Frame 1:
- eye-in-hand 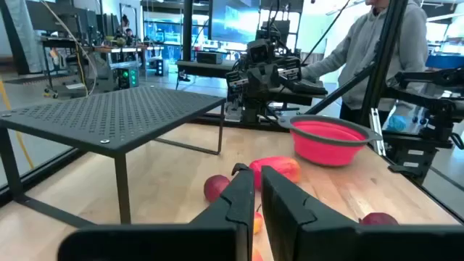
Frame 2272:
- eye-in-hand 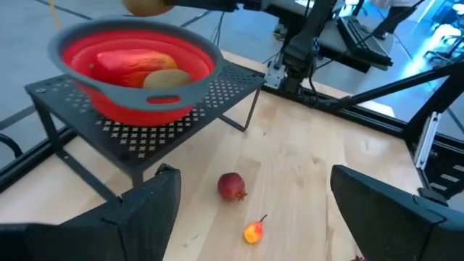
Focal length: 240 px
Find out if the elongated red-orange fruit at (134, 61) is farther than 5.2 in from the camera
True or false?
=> true
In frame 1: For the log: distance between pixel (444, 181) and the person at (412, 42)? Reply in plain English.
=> The distance of pixel (444, 181) from the person at (412, 42) is about 83.1 in.
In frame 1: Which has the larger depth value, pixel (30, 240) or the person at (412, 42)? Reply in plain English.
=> Of the two, pixel (30, 240) and the person at (412, 42), the farther is the person at (412, 42).
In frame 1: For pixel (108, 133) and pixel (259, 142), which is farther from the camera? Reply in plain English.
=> When pixel (108, 133) and pixel (259, 142) are compared by camera distance, the farther is pixel (259, 142).
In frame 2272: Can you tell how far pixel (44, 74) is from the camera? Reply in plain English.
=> Pixel (44, 74) sits 76.7 in from the camera.
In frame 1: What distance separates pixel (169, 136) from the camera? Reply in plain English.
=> The camera's distance to pixel (169, 136) comes out to 25.3 in.
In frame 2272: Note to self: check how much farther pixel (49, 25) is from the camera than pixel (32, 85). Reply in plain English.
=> The difference in camera distance, pixel (49, 25) minus pixel (32, 85), is 88.6 in.
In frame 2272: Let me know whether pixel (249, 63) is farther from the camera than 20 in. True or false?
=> true
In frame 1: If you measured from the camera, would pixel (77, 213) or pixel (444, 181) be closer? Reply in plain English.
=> Out of pixel (77, 213) and pixel (444, 181), closest to the camera is pixel (77, 213).
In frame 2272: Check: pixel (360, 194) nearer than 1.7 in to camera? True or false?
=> false
